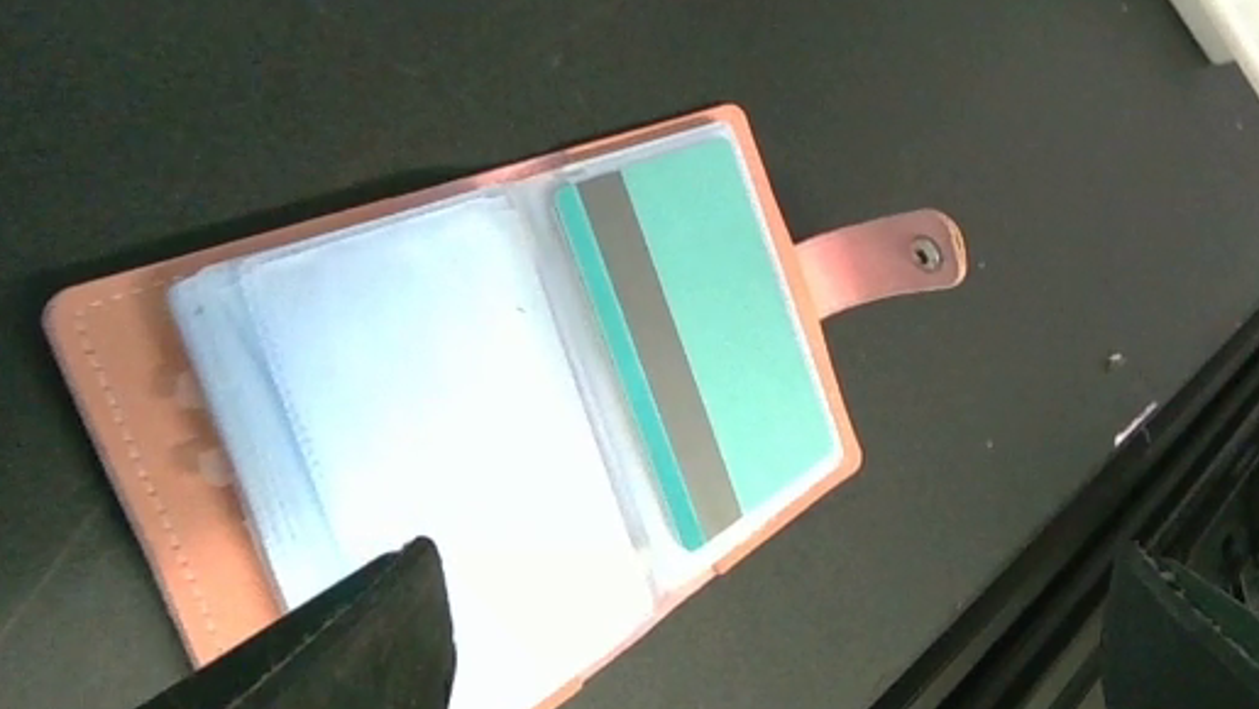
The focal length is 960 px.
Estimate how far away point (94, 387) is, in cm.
14.2
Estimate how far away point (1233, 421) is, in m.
0.460
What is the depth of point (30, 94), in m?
0.146
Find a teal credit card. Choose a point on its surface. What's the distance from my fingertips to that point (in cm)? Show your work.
Where the fingertips would meet: at (778, 606), depth ≈ 9.6 cm
Teal credit card: at (668, 240), depth ≈ 22.1 cm
Ahead = object depth − fingertip depth = 22.1 − 9.6 = 12.5 cm
Right of the fingertips ≈ -2.4 cm
Down from the fingertips ≈ -4.1 cm
Total distance = √(ahead² + right² + down²) = √(12.5² + (-2.4)² + (-4.1)²) = 13.4 cm
